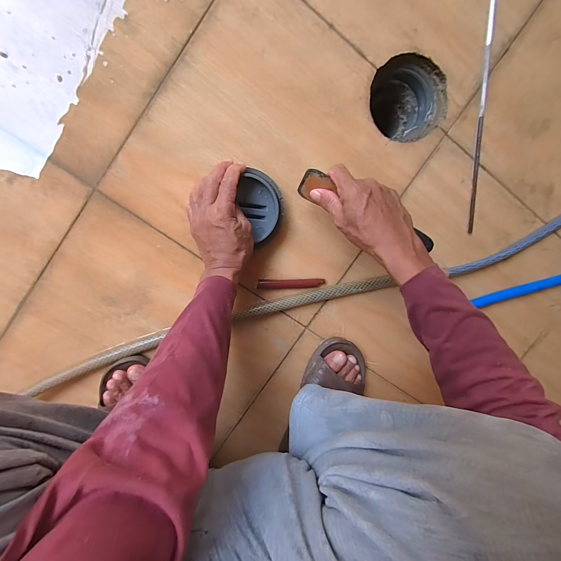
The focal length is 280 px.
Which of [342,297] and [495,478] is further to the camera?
[342,297]

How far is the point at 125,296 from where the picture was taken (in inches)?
16.93

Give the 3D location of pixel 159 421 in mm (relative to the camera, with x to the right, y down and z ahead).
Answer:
(-108, 125, 244)

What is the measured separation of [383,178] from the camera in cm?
46.1

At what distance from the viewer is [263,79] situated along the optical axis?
0.404m

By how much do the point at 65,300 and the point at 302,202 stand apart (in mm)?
406

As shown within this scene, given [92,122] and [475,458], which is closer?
[475,458]

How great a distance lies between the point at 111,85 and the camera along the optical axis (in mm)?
377

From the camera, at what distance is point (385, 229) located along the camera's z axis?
1.092 ft

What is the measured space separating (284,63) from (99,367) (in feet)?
1.796

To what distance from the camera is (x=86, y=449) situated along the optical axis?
219 millimetres

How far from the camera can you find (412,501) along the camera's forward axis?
13.7 centimetres

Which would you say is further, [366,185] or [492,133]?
[492,133]

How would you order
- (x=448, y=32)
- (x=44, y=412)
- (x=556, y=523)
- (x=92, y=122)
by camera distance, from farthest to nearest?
1. (x=448, y=32)
2. (x=92, y=122)
3. (x=44, y=412)
4. (x=556, y=523)

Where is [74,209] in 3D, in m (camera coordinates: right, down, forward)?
(-0.310, -0.107, 0.396)

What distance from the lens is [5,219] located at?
384 millimetres

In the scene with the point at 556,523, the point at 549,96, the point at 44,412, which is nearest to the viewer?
the point at 556,523

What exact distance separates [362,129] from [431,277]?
265 mm

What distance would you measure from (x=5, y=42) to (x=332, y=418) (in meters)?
0.637

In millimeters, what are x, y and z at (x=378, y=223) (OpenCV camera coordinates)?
(116, -69, 335)

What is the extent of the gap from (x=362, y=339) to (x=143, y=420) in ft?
1.263

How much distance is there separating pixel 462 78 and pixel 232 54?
0.360 metres

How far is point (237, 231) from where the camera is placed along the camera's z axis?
0.362 metres
